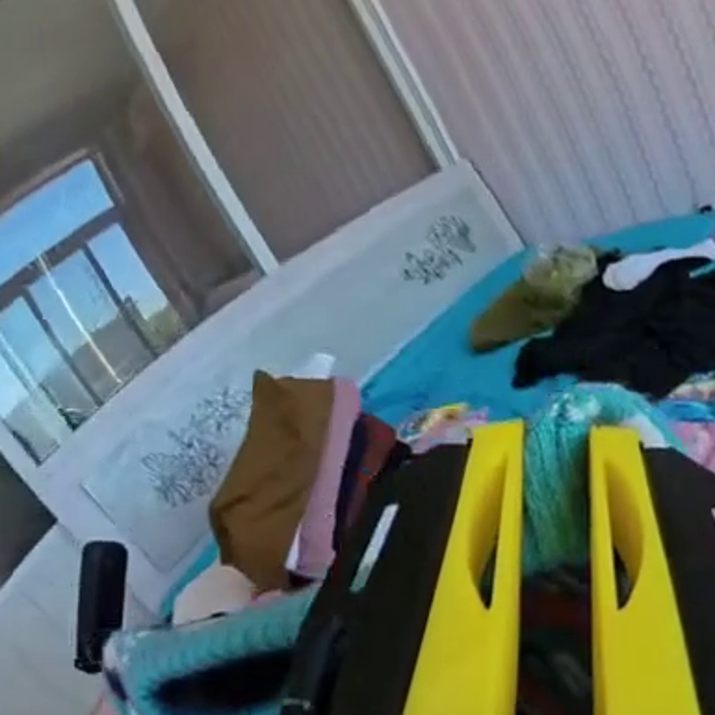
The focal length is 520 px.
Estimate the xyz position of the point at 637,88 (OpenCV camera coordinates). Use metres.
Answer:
(0.865, -0.960, 1.489)

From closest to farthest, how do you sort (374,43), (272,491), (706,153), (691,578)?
(691,578) < (272,491) < (706,153) < (374,43)

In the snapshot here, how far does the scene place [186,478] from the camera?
1.556 meters

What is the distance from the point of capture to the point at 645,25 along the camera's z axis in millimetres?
1345

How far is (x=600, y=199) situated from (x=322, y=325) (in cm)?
115.5

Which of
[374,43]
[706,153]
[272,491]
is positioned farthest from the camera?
[374,43]

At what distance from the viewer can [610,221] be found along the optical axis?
1.872 meters

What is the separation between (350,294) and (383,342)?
20.8cm

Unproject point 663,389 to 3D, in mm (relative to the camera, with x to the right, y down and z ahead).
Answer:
(576, 50, 871)

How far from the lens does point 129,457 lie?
1.507 metres

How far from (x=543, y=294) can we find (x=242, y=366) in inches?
37.33

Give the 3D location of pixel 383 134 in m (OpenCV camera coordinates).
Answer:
(0.066, -0.993, 2.296)

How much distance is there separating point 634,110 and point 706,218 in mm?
462

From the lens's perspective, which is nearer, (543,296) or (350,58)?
(543,296)

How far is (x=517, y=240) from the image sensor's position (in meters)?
2.232

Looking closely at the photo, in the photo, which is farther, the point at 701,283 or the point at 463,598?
the point at 701,283

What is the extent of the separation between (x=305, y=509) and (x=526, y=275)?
112.3cm

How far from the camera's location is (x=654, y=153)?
1576mm

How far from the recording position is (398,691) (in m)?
0.062

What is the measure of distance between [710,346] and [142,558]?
1.610 metres

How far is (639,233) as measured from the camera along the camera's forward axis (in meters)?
1.699

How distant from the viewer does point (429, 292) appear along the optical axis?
6.640 feet

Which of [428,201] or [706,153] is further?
[428,201]
